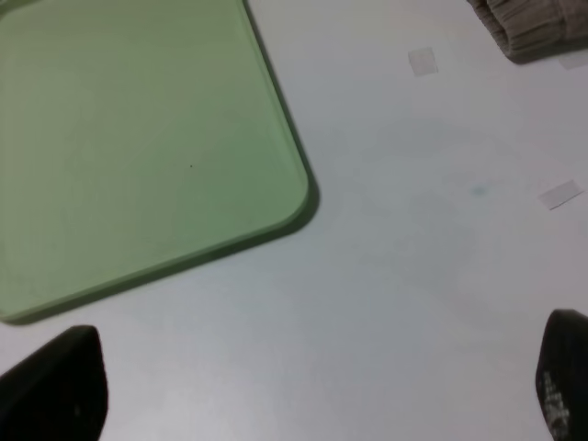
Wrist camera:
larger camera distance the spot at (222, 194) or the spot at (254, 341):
the spot at (222, 194)
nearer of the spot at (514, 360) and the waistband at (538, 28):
the spot at (514, 360)
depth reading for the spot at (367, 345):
36.2 centimeters
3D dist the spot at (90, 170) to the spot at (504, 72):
35.1 centimeters
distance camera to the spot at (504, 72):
45.6 centimeters
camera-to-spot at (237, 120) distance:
47.3 centimeters
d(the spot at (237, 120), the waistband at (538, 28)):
25.0 centimeters
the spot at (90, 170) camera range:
47.3 centimeters
